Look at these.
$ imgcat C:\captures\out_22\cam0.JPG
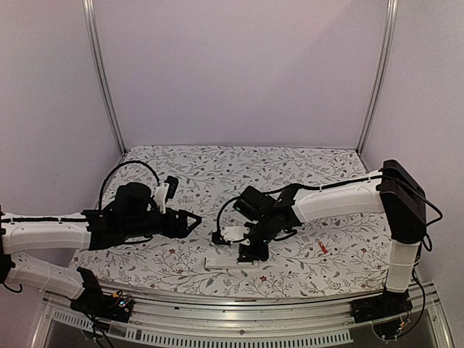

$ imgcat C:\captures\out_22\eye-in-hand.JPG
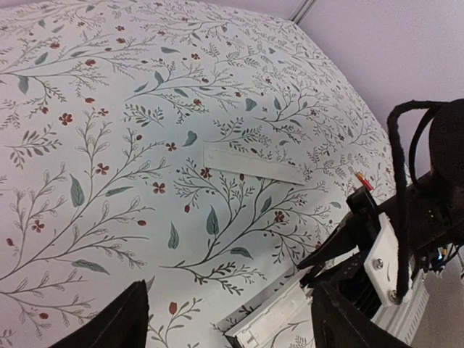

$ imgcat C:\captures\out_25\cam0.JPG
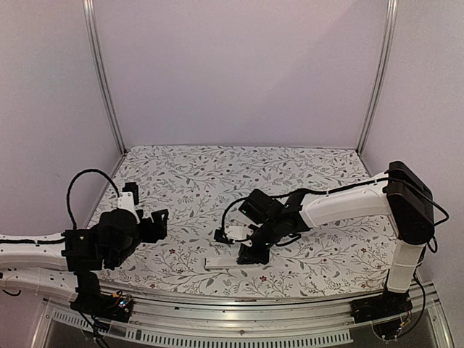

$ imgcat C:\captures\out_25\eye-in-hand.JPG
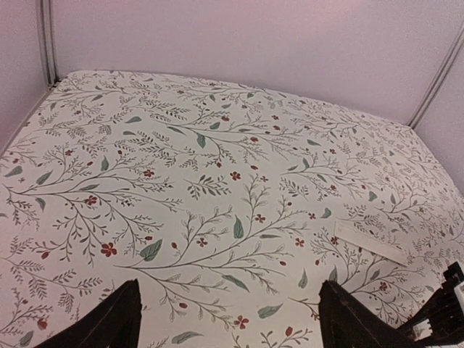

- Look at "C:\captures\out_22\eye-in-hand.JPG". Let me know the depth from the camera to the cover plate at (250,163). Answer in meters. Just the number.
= 0.314
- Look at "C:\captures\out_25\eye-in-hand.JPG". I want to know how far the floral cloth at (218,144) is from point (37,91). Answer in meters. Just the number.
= 0.465
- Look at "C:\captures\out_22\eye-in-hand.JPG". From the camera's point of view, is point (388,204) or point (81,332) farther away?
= point (388,204)
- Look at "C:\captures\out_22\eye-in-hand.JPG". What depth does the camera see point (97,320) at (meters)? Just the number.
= 0.060
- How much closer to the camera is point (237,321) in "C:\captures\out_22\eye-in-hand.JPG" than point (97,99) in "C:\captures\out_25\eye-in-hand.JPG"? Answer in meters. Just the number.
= 0.227
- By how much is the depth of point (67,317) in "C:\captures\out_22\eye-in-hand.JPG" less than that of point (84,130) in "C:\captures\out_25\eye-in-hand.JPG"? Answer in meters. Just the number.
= 0.220
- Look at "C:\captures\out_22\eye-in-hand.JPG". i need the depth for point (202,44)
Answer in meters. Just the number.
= 0.409
